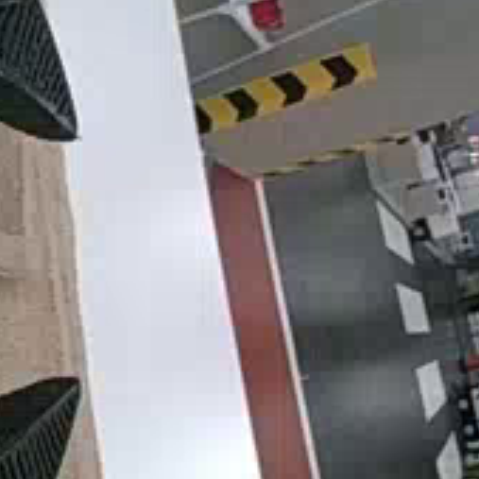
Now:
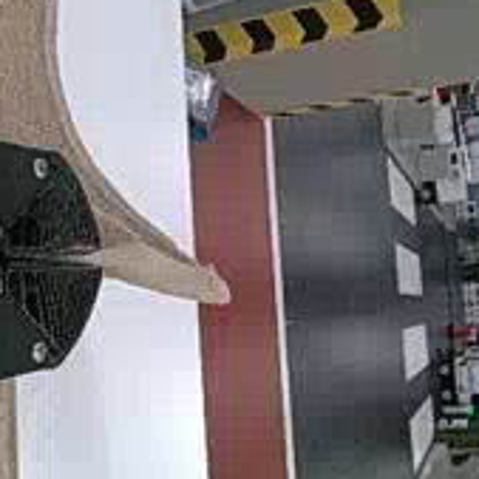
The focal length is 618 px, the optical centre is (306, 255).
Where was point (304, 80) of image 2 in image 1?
[290, 140]
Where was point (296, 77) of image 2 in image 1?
[281, 138]
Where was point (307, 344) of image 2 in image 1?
[325, 396]
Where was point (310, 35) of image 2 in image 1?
[290, 98]
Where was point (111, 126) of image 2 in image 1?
[153, 223]
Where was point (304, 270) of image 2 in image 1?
[312, 323]
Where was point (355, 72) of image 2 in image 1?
[338, 126]
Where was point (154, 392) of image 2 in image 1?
[219, 464]
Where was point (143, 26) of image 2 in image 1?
[167, 129]
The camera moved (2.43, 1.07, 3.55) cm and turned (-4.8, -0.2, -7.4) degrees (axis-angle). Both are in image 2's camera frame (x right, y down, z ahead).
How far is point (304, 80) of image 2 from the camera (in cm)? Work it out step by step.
Same point in image 1: (290, 140)
Lens distortion: small
Corrected for the turn = (290, 140) rotated by (4.8, 0.2, 7.4) degrees = (310, 85)
Disparity in x = 310 − 304 = 6 px, too small to triangulate
Depth ≈ 254.9 cm
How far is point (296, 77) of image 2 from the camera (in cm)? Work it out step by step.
Same point in image 1: (281, 138)
Lens distortion: small
Corrected for the turn = (281, 138) rotated by (4.8, 0.2, 7.4) degrees = (302, 81)
Disparity in x = 302 − 296 = 6 px, too small to triangulate
Depth ≈ 250.1 cm
